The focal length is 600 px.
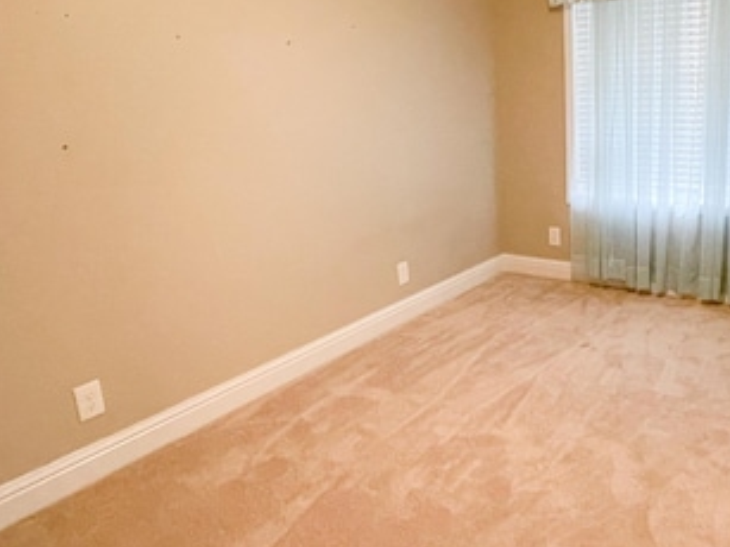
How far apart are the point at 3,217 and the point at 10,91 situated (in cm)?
37

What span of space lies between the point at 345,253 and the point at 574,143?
1.56 meters

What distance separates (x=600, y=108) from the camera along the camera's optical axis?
3227 millimetres

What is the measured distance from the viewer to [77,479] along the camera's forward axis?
237 cm

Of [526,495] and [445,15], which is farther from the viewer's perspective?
[445,15]

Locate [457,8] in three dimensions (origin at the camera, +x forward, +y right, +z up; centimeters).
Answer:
(340, 56, 156)

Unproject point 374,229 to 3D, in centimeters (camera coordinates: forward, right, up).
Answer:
(320, 8, 24)

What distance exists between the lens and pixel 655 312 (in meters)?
3.10

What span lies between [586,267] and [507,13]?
66.0 inches

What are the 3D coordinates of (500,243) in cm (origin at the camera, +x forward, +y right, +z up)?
(405, 96, 21)

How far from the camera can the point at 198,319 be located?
261 cm

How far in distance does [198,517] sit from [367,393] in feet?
2.69

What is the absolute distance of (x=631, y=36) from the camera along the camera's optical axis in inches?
118

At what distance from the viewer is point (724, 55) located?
2.66 m

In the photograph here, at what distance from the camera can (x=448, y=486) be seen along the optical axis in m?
2.03

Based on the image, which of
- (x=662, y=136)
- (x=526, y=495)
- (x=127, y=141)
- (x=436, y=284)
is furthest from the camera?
(x=436, y=284)

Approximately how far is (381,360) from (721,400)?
1544 mm

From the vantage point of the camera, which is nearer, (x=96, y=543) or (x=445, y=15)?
(x=96, y=543)

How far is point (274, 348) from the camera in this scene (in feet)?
9.44

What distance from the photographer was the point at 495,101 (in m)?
3.76

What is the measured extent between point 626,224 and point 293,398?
6.77 ft

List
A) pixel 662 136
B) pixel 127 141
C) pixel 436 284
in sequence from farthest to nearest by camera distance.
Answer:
pixel 436 284 → pixel 662 136 → pixel 127 141

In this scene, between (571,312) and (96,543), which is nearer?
(96,543)
